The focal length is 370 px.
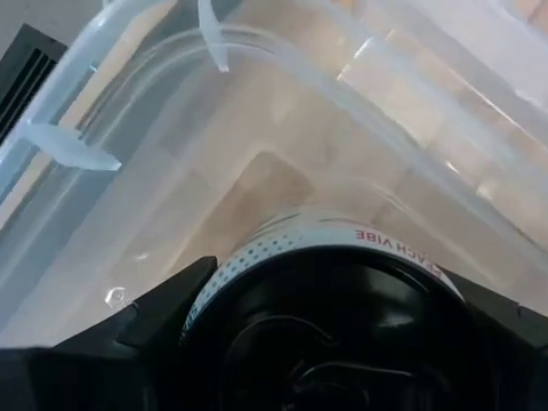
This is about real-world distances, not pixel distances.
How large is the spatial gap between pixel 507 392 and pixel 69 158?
230 mm

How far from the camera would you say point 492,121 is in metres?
0.210

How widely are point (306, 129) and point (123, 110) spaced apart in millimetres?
105

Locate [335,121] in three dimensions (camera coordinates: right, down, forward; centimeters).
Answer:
(3.5, -4.8, 21.2)

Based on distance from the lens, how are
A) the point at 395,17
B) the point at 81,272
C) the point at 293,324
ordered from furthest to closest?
the point at 81,272 → the point at 395,17 → the point at 293,324

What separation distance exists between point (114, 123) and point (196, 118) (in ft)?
0.156

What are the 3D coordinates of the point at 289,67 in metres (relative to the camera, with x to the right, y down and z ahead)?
(0.009, -0.078, 0.210)

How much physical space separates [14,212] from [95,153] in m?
0.060

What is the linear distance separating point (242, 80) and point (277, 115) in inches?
1.11

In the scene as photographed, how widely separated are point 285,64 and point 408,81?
70 mm

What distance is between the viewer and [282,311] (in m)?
0.073

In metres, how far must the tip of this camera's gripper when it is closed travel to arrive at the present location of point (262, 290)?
0.038

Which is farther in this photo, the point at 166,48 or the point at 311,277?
the point at 166,48

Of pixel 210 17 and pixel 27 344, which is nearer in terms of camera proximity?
pixel 210 17

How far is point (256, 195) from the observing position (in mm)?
218

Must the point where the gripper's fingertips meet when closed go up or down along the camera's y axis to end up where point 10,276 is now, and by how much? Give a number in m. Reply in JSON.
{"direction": "down", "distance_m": 0.023}

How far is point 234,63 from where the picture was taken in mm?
210

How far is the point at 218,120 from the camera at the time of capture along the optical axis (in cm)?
21.4

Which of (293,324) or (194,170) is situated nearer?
(293,324)

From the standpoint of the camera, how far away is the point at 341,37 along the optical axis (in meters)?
0.207

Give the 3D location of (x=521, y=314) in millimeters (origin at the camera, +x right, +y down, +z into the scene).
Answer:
(48, 21, 69)

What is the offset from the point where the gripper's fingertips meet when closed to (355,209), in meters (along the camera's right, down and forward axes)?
(0.036, -0.018, 0.109)

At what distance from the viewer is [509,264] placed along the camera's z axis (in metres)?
0.219

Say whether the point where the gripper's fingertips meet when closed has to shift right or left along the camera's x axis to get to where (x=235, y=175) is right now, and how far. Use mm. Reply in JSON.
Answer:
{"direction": "left", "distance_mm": 34}

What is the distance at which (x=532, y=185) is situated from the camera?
0.213 meters

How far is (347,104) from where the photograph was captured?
21.1 cm

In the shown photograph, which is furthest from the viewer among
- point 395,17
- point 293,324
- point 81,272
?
point 81,272
